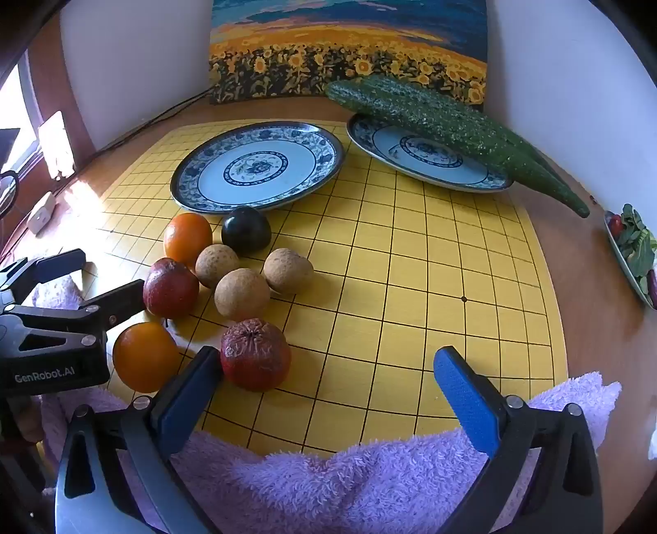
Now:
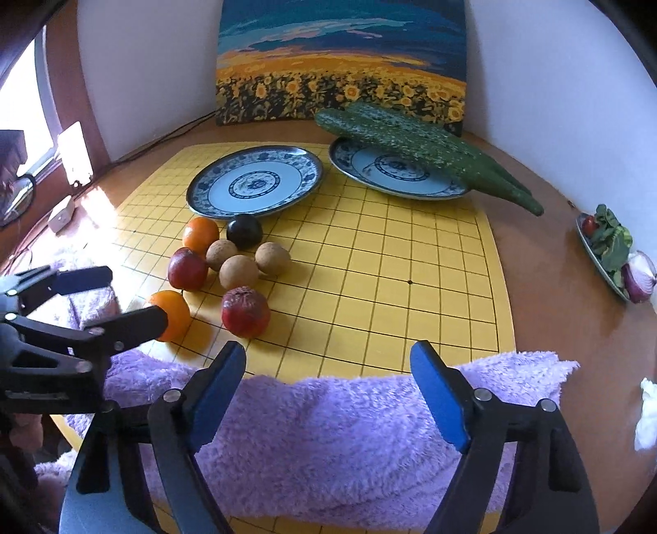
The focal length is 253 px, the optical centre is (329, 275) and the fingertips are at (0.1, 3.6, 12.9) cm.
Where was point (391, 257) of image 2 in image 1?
[438, 265]
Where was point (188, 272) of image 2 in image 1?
[171, 294]
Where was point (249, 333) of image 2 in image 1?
[265, 390]
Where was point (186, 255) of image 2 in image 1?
[167, 271]
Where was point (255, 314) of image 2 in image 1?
[271, 365]
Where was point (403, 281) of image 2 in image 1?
[454, 297]
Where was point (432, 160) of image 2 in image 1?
[472, 145]
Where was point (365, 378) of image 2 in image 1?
[425, 438]
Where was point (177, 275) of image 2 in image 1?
[156, 300]
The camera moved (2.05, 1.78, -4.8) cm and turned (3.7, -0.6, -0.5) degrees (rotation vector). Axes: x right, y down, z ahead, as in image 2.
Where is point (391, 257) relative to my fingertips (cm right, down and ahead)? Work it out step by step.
In image 1: (438, 265)
Lens distortion: too large to triangulate
Depth by eye ≈ 19.1 cm
Right of the camera = (x - centre x) * depth / focal length = (391 - 329) * 19.1 / 253 = 4.7 cm
Down from the camera = (y - centre y) * depth / focal length = (257 - 275) * 19.1 / 253 = -1.4 cm
Offset = (right, down, depth) - fingertips = (4.7, -1.4, 19.1) - (0.1, 3.6, 12.9) = (4.6, -5.0, 6.2) cm
Would closing now pinch that exact spot? no
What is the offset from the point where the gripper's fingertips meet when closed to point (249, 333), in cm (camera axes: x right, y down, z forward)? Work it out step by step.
In image 1: (265, 390)
Lens distortion: significant, but it mostly cancels in the depth
With the camera's turn undone = (265, 390) rotated by (-3.7, 0.6, 0.5) degrees = (265, 409)
Disparity in y = 409 - 333 = 76 px
Pixels from centre = 409 - 275 = 134 px
Depth = (focal length * move down - pixels from centre * move ahead) / disparity = (253 * 1.78 - 134 * (-4.8)) / 76 = (450.34 - (-643.2)) / 76 = 1093.54 / 76 = 14.4 cm
Right of the camera ≈ -4.7 cm
Down from the camera ≈ 3.5 cm
Offset = (right, down, depth) - fingertips = (-4.7, 3.5, 14.4) - (0.1, 3.6, 12.9) = (-4.8, -0.1, 1.5) cm
Would closing now pinch that exact spot? maybe
